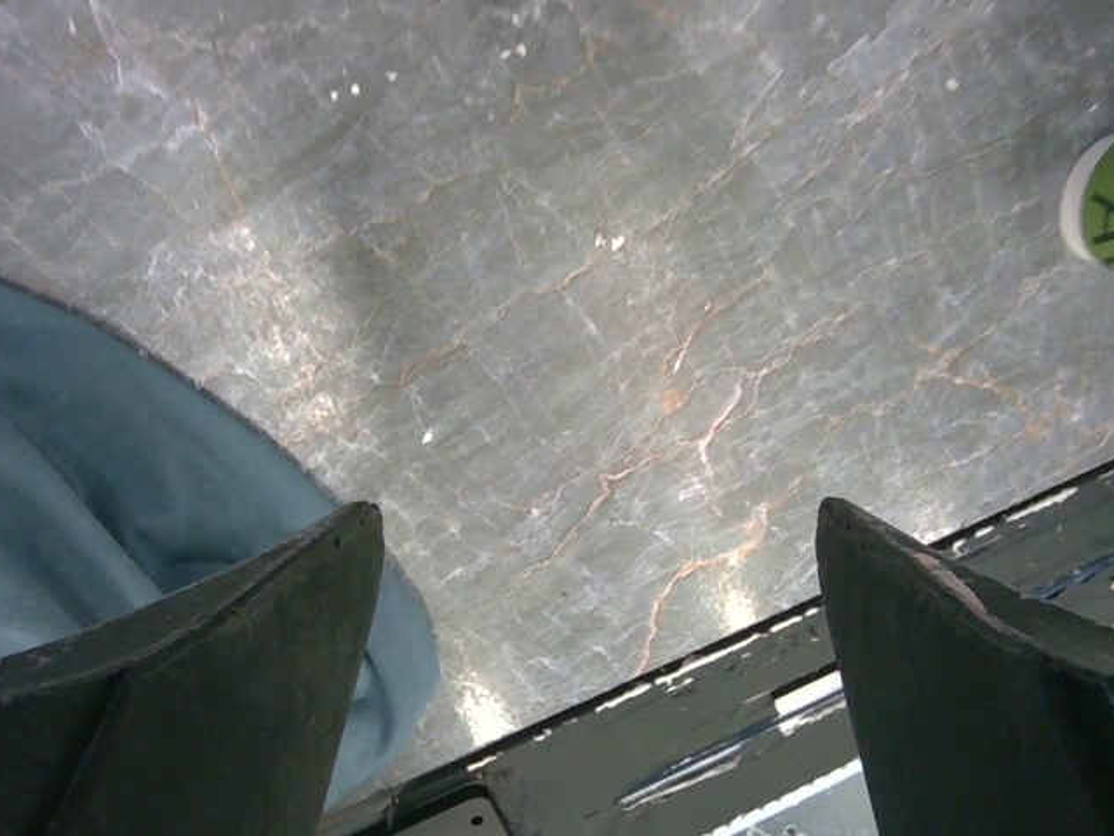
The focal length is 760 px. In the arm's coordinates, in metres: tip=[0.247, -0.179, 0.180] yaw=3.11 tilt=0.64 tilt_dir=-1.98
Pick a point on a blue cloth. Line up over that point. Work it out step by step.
Blue cloth: pixel (13, 488)
Going straight down, the gripper lands at: (489, 349)
Offset right in the picture ≈ -0.141 m
Offset up in the picture ≈ -0.014 m
Picture right, in the arm's axes = (cos(yaw), sin(yaw)) = (cos(3.11), sin(3.11)) = (-1.000, 0.032)
Picture up, in the arm's axes = (-sin(yaw), cos(yaw)) = (-0.032, -1.000)
Move = offset right · picture right + offset up · picture up = -0.141 · (-1.000, 0.032) + (-0.014) · (-0.032, -1.000) = (0.141, 0.009) m
Goal = tip + move = (0.247, -0.179) + (0.141, 0.009) = (0.388, -0.170) m
Length of the move = √(0.141² + 0.009²) = 0.141 m
Lined up already (within 0.02 m)? 0.141 ≥ 0.02, so no
